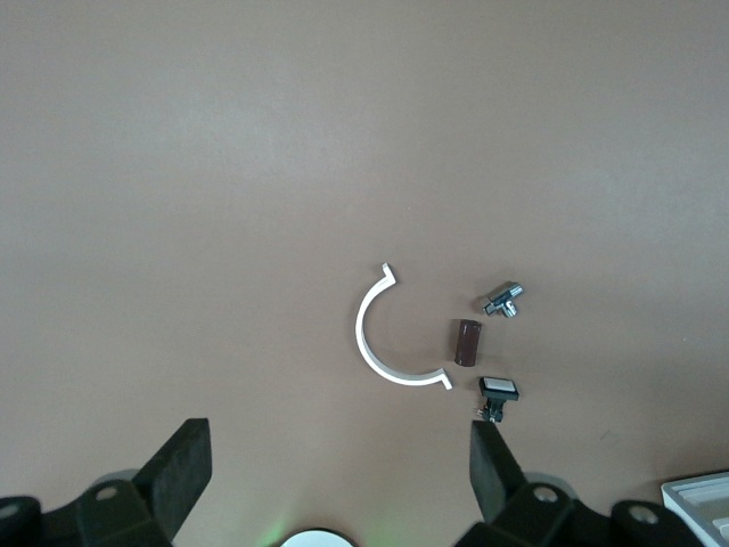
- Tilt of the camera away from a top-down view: 10°
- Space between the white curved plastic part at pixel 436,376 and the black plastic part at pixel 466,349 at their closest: 1.9 centimetres
